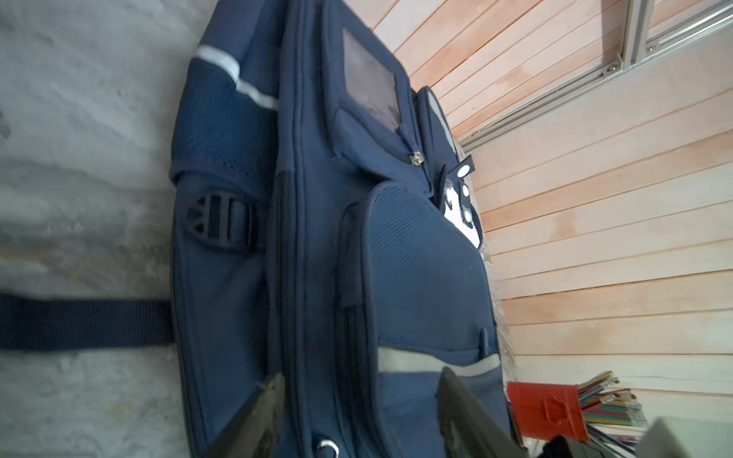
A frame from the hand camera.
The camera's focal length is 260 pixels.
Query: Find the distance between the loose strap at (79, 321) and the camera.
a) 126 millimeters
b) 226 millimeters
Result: a
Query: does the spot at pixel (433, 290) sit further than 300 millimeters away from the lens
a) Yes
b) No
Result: b
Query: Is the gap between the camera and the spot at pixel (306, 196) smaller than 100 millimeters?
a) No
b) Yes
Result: a
